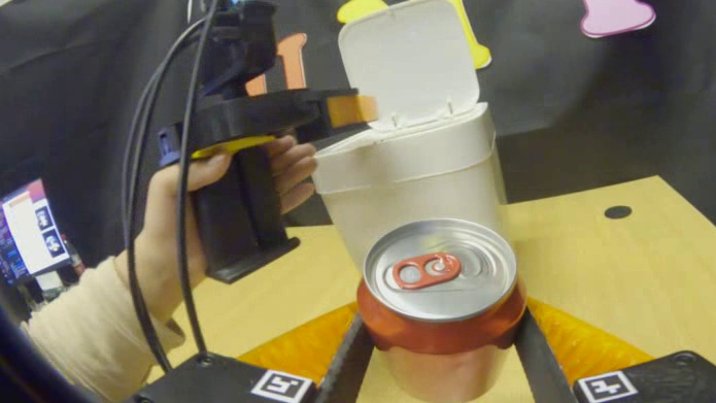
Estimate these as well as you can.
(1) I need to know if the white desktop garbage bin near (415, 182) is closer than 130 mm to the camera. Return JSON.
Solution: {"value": false}
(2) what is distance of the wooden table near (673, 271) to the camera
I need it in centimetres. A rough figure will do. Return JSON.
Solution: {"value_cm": 28}
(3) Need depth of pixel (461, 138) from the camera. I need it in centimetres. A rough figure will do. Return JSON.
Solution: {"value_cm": 28}
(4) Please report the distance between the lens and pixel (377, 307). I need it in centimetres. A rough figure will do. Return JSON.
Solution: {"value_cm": 12}
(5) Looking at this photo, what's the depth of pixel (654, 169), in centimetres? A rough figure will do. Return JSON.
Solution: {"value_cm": 50}
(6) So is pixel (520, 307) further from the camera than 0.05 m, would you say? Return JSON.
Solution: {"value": true}
